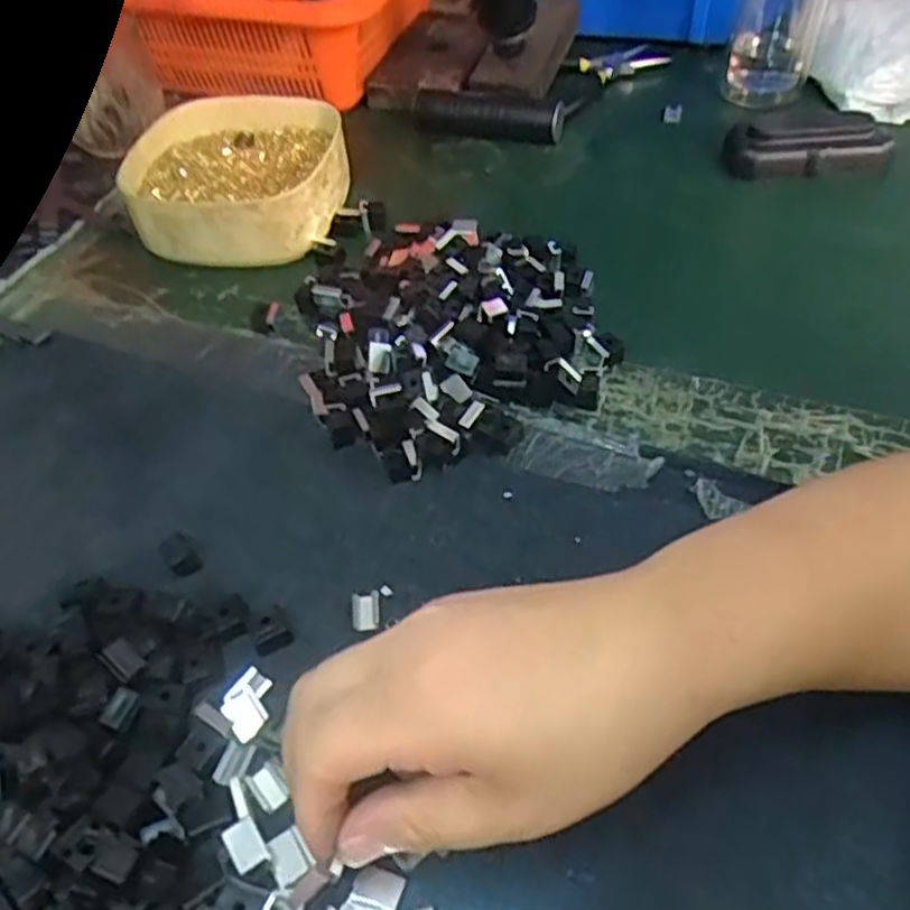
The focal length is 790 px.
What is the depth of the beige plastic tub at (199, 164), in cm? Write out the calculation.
Opposite edges: (116, 181), (350, 181)
True size ≈ 16.3 cm
Apparent size = 350 − 116 = 234 px
Depth = focal length × true size ÷ apparent size = 790 × 16.3 ÷ 234 = 55.0 cm
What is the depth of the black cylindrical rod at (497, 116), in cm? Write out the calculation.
Opposite edges: (413, 110), (563, 124)
True size ≈ 11.5 cm
Apparent size = √((563 − 413)² + (124 − 110)²) = 151 px
Depth = focal length × true size ÷ apparent size = 790 × 11.5 ÷ 151 = 60.2 cm
